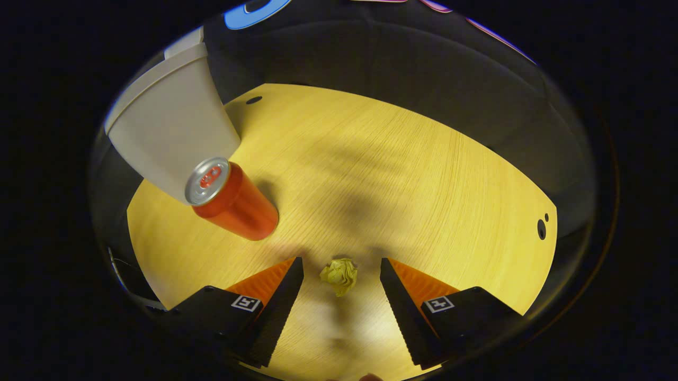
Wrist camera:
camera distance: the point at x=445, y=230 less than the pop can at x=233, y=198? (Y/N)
N
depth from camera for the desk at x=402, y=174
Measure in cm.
The camera is 23.3 centimeters from the desk at x=402, y=174.
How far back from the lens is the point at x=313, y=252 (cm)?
The depth is 18.0 centimeters.
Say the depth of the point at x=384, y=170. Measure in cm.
About 23.7 centimeters.
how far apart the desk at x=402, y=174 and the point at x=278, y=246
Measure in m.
About 0.198 meters apart.
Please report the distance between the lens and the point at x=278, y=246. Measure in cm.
18.2 centimeters or so.
